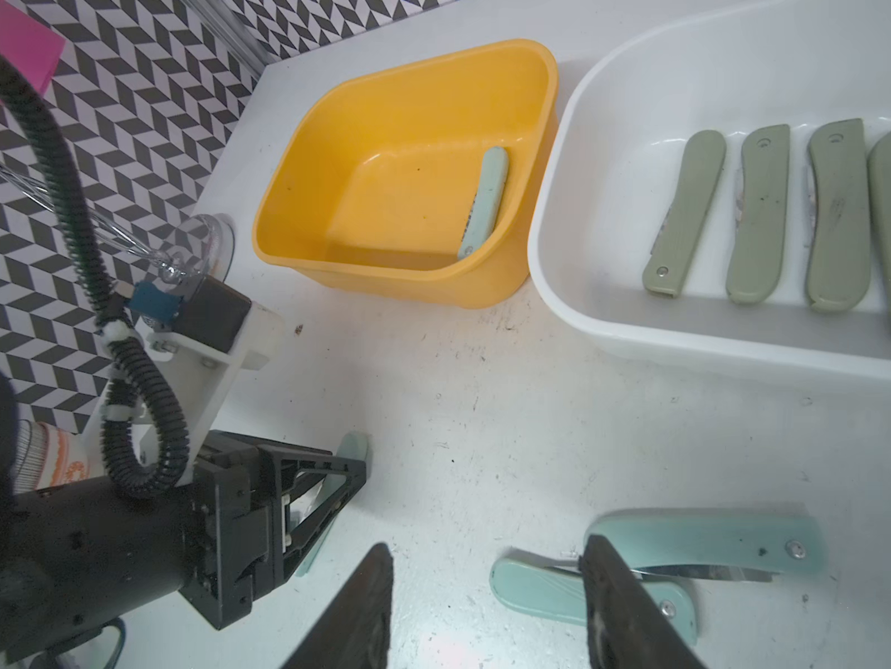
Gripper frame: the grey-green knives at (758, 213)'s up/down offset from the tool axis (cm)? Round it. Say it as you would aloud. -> up six centimetres
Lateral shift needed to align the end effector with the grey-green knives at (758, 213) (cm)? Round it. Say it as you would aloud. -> right sixteen centimetres
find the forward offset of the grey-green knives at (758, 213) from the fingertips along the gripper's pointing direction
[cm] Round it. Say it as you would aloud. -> fifteen centimetres
